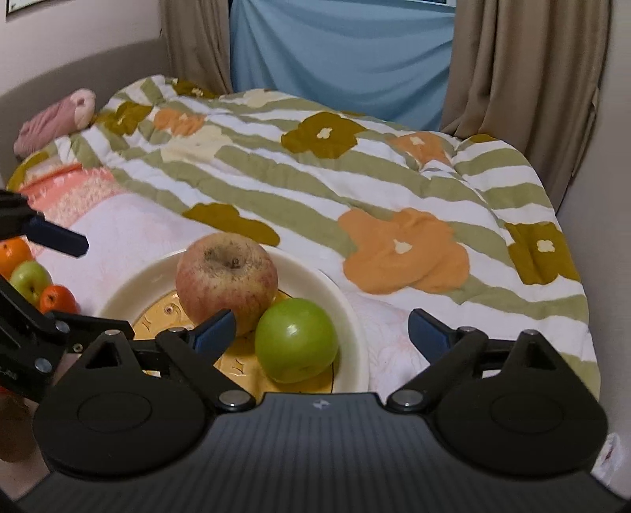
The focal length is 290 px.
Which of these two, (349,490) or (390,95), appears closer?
(349,490)

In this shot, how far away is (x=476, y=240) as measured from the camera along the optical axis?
54.6 cm

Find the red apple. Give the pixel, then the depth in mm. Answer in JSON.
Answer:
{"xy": [227, 282], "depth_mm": 167}

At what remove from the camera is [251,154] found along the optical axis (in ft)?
2.508

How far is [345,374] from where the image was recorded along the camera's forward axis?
0.169 metres

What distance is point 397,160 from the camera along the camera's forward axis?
2.367 ft

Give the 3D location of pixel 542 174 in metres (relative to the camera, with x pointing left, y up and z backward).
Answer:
(-0.934, 0.291, -0.944)

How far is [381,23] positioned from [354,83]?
0.331 metres

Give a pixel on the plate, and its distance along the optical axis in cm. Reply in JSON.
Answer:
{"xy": [129, 288], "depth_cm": 19.8}

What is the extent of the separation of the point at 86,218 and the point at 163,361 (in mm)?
353

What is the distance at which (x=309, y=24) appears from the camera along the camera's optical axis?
1122mm

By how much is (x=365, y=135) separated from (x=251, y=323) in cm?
72.5

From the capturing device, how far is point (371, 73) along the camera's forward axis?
3.858 feet

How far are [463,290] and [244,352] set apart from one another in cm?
42.3

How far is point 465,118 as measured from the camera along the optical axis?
0.906m

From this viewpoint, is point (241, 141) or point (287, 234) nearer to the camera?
point (287, 234)

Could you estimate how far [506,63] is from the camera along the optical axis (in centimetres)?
68.9

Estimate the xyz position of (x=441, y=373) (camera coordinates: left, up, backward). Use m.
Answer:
(-0.032, -0.034, -0.066)

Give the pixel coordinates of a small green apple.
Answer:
[29,278]

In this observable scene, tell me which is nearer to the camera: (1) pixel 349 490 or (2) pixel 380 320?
(1) pixel 349 490
